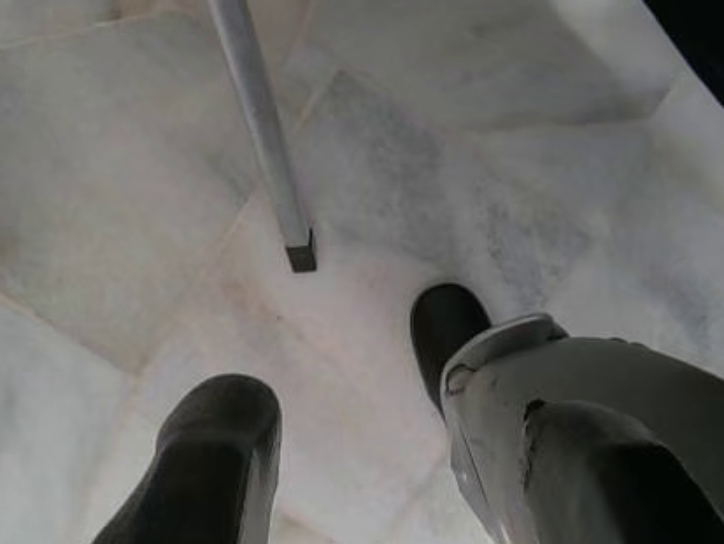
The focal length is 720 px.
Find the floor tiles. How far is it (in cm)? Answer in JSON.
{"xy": [90, 171], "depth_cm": 64.1}
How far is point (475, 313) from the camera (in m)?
0.604
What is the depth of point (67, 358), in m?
0.662
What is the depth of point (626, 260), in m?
0.613
